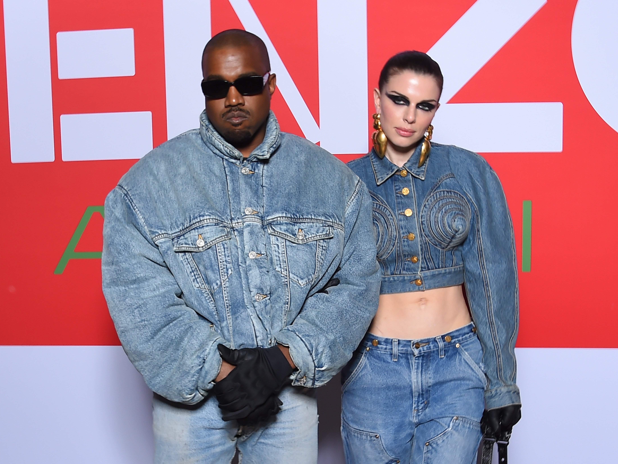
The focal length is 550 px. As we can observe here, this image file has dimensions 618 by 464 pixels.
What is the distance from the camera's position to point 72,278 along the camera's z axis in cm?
265

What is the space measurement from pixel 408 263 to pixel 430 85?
57 centimetres

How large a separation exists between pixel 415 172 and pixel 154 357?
3.26ft

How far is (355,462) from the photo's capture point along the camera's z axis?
185 cm

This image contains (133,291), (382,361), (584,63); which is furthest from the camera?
(584,63)

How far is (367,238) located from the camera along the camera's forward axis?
1610mm

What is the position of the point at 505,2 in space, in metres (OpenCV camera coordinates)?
(0.83, -0.97, 2.33)

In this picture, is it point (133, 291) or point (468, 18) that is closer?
point (133, 291)

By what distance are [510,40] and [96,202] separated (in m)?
1.98

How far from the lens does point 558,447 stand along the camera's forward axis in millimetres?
2452

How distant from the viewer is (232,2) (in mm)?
2442

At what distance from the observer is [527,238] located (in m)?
2.39

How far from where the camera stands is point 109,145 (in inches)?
101

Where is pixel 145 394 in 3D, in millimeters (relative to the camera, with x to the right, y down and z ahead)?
(-772, 764, 2637)

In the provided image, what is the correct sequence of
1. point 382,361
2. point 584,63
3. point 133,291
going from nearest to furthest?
point 133,291, point 382,361, point 584,63

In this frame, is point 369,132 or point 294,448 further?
point 369,132

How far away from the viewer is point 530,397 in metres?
2.45

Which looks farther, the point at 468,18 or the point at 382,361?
the point at 468,18

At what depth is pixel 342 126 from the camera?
2.43 metres

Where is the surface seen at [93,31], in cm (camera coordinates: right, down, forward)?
(-97, -91, 254)

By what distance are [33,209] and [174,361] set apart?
5.41ft

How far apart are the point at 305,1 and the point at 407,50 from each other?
494 mm

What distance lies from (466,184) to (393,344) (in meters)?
0.58
